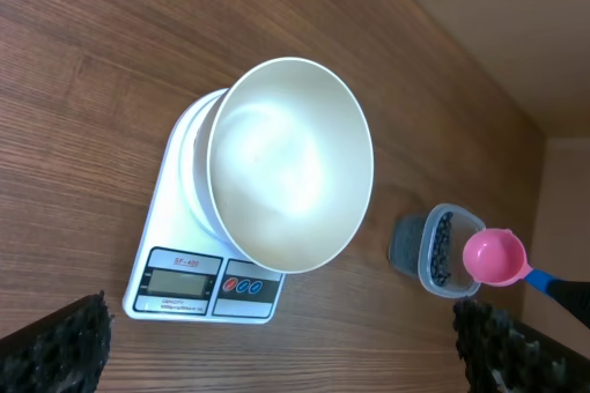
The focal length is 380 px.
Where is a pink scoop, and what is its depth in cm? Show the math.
Position in the image: (495, 258)
Edges: (482, 230), (507, 284)
Span in pixels = √((507 - 482)² + (284 - 230)²) = 60 px
True span ≈ 7.1 cm
Distance = focal length · true span / span in pixels = 380 · 7.1 / 60 = 45.0 cm
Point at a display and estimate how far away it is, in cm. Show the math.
Position in the image: (169, 282)
Edges: (151, 279), (204, 286)
Span in pixels = √((204 - 151)² + (286 - 279)²) = 53 px
True span ≈ 4.7 cm
Distance = focal length · true span / span in pixels = 380 · 4.7 / 53 = 33.7 cm
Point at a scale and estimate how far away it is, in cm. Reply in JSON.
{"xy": [197, 283], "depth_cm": 33.1}
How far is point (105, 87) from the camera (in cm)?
29.9
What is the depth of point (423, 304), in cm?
58.7
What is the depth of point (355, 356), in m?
0.491
